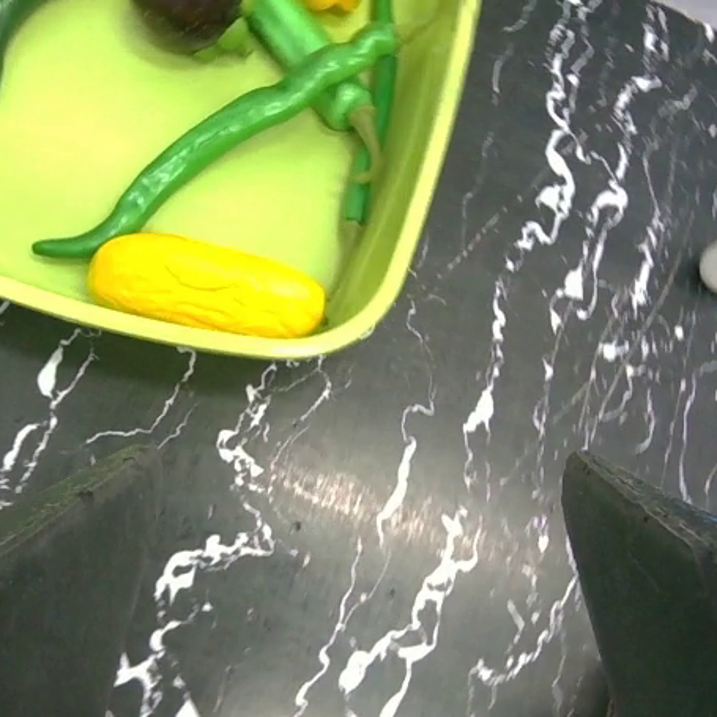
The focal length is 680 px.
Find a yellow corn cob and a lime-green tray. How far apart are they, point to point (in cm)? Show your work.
Yellow corn cob: at (207, 289), depth ≈ 33.7 cm
Lime-green tray: at (408, 237), depth ≈ 33.3 cm
Offset across the image ≈ 10.2 cm
Depth offset = 33.7 - 33.3 = 0.4 cm
Straight-line distance = sqrt(offset across the image^2 + depth offset^2) = sqrt(10.2^2 + 0.4^2) = 10.2 cm
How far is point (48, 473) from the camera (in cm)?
34.8
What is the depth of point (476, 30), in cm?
47.1
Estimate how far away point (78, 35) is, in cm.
40.1
